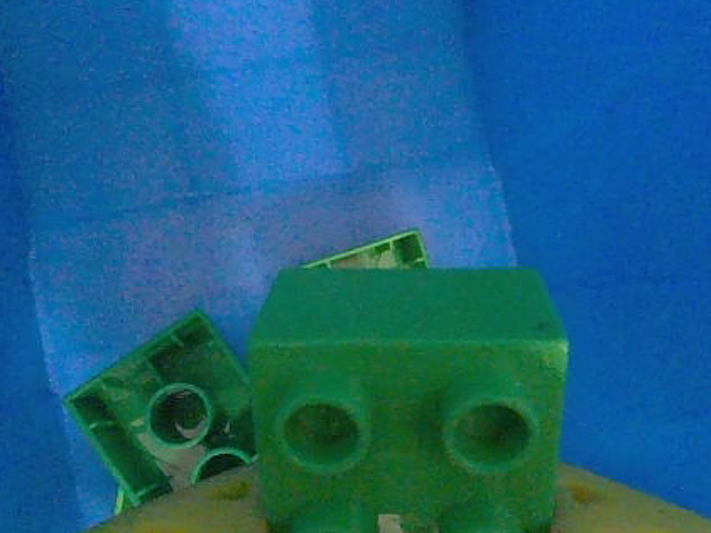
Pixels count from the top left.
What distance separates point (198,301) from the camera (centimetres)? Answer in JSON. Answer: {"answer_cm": 17.6}
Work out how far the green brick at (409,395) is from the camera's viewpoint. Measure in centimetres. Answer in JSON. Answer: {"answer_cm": 6.6}
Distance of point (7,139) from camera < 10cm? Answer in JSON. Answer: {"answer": false}
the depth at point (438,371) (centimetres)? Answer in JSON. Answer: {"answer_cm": 6.4}
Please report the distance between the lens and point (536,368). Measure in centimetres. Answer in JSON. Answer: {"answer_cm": 6.4}
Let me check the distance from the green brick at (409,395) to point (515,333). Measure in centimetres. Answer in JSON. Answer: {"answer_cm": 1.2}
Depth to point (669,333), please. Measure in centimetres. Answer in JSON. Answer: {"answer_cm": 11.8}
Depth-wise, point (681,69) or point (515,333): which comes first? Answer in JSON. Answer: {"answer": "point (515,333)"}
